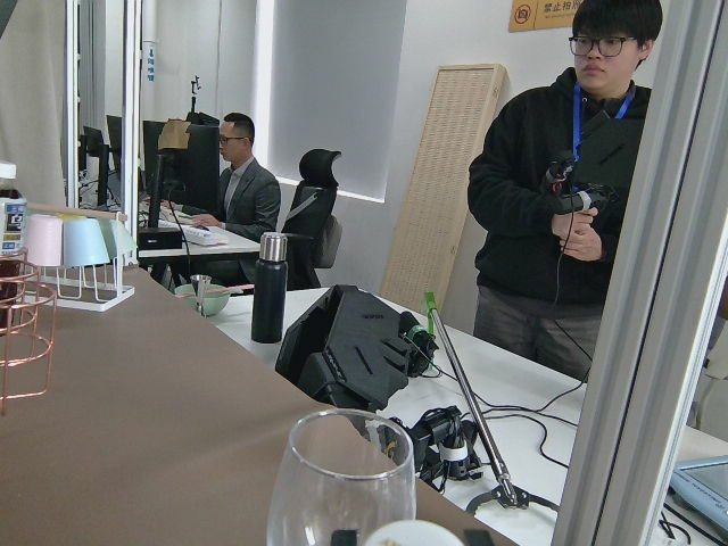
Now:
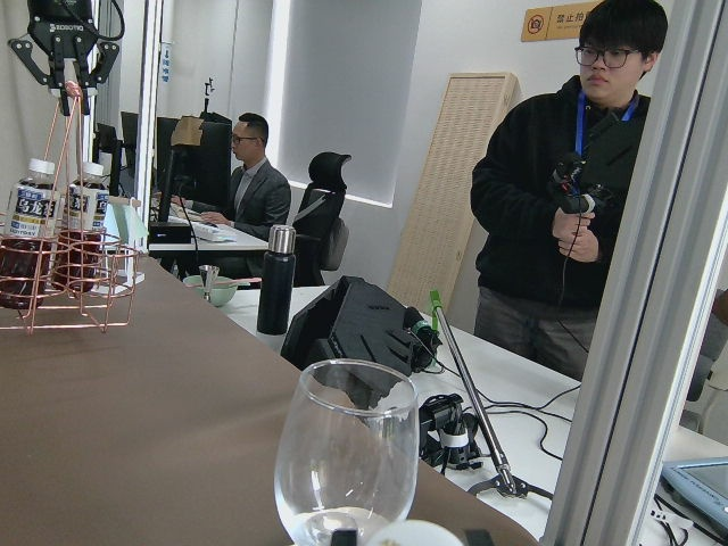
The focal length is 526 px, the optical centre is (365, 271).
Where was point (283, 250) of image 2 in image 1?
[275, 258]
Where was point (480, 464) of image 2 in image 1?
[480, 474]
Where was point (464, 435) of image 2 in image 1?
[463, 447]
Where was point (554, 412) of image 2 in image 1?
[554, 414]
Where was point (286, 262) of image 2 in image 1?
[278, 270]
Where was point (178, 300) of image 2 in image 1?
[169, 314]
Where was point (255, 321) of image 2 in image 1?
[249, 330]
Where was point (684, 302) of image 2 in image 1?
[685, 328]
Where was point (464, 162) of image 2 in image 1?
[456, 155]
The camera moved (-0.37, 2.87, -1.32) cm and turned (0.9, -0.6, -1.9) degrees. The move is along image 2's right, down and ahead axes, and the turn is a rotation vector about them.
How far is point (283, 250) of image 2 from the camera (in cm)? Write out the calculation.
In image 1: (275, 258)
Lens distortion: small
Corrected for the turn = (275, 258) rotated by (-0.9, 0.6, 1.9) degrees = (281, 263)
Shift in y = 263 − 250 = 13 px
Pixels from centre = 263 − 271 = -8 px
Depth = (focal length × move down − pixels from centre × move ahead) / shift = (526 × 2.87 − (-8) × (-1.32)) / 13 = (1509.62 − 10.56) / 13 = 1499.06 / 13 = 115.3 cm
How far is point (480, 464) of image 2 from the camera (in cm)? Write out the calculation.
In image 1: (480, 474)
Lens distortion: small
Corrected for the turn = (480, 474) rotated by (-0.9, 0.6, 1.9) degrees = (480, 488)
Shift in y = 488 − 464 = 24 px
Pixels from centre = 488 − 271 = 217 px
Depth = (focal length × move down − pixels from centre × move ahead) / shift = (526 × 2.87 − 217 × (-1.32)) / 24 = (1509.62 − (-286.44)) / 24 = 1796.06 / 24 = 74.8 cm
